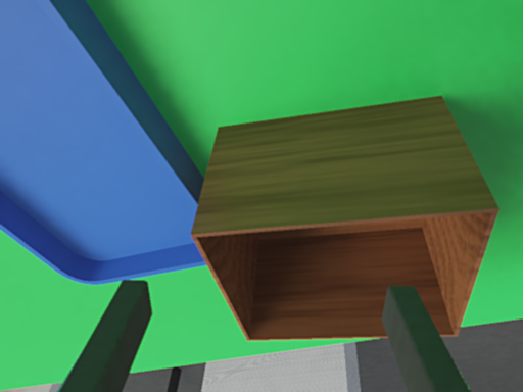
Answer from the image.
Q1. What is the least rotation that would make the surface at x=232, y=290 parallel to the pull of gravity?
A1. 0 degrees

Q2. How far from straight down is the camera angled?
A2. 45 degrees

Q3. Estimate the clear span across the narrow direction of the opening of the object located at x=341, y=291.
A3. 0.086 m

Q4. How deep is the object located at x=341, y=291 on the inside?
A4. 0.067 m

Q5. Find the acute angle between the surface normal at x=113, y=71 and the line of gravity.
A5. 90 degrees

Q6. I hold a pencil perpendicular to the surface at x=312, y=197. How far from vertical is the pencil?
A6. 90 degrees

